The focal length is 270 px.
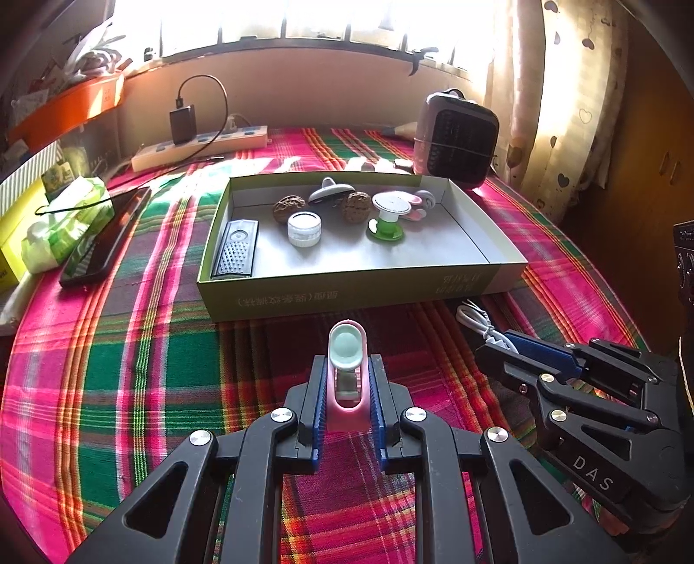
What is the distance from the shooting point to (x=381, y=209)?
0.688ft

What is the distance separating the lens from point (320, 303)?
0.162 metres

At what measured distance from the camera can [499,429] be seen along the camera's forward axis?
0.066 metres

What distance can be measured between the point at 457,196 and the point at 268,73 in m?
0.482

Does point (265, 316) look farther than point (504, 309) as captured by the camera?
No

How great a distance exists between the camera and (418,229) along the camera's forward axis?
0.827 feet

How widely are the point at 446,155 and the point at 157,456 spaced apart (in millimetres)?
414

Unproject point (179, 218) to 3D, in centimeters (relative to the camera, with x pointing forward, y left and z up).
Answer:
(22.9, 17.3, 8.0)

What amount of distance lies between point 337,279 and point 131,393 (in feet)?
0.485

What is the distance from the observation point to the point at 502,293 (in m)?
0.209

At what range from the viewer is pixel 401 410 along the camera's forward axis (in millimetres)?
83

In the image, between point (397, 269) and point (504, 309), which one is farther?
point (504, 309)

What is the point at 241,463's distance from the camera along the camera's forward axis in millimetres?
55

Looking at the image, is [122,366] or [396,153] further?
[396,153]

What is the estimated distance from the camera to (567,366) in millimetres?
107

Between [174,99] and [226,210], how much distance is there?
0.464m

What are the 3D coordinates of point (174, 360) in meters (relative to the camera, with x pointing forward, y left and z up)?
(0.136, 0.106, -0.040)
